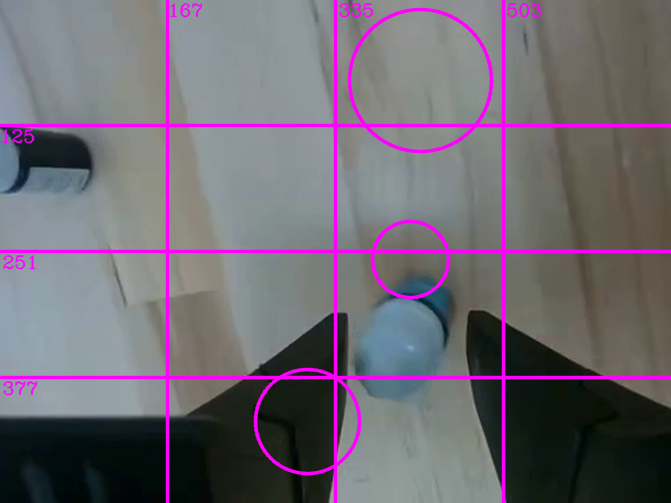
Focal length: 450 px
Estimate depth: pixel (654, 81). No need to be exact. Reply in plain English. Its depth is about 97 millimeters.
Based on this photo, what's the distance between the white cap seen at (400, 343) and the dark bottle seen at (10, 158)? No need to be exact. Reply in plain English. About 114 millimeters, straight-line.
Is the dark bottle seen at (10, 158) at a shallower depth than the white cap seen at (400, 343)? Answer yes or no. no
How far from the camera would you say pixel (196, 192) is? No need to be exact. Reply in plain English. Close to 138 millimeters.
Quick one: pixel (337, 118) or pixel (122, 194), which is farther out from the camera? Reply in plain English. My answer is pixel (122, 194).
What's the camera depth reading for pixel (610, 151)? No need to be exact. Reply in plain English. About 102 millimeters.
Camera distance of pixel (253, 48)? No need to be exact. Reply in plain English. Depth: 127 millimeters.
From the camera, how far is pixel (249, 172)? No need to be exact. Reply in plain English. 132 millimeters from the camera.
